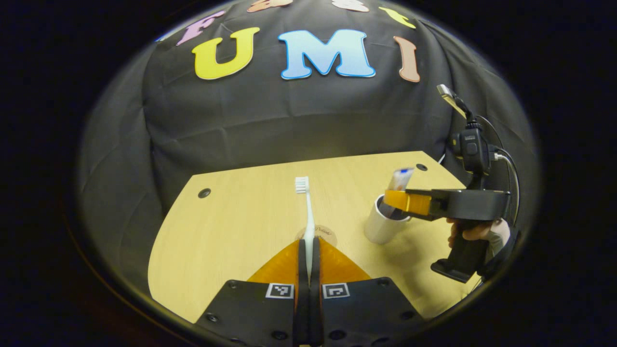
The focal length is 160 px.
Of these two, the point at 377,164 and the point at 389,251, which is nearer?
the point at 389,251

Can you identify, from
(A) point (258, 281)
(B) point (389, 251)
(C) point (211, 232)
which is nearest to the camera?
(A) point (258, 281)

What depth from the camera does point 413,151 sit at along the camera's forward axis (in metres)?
0.739

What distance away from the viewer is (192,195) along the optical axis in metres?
0.500

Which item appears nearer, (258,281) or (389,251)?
(258,281)

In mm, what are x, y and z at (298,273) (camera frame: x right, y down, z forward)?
(-6, 71, 85)

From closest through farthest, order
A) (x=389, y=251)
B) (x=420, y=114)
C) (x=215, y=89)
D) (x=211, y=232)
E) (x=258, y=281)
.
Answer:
(x=258, y=281), (x=389, y=251), (x=211, y=232), (x=215, y=89), (x=420, y=114)

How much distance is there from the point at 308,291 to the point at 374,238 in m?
0.294

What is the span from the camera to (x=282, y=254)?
111 mm

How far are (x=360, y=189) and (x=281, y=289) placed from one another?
470mm

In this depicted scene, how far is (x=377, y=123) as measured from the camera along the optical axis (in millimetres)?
661

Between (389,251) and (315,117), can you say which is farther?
(315,117)

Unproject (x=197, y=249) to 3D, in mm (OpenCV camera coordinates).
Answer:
(-306, 222, 302)

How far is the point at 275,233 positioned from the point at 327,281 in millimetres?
307

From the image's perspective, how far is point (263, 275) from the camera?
0.079 metres

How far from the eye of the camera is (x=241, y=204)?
0.450 metres

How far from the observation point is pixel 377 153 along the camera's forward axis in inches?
28.38

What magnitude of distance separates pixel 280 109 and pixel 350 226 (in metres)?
0.590

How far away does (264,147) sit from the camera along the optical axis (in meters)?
0.694

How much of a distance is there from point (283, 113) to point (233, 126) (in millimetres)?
250

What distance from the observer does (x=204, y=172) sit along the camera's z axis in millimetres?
731

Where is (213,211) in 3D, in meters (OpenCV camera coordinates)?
(-0.308, 0.120, 0.425)

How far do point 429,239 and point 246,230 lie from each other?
494 millimetres
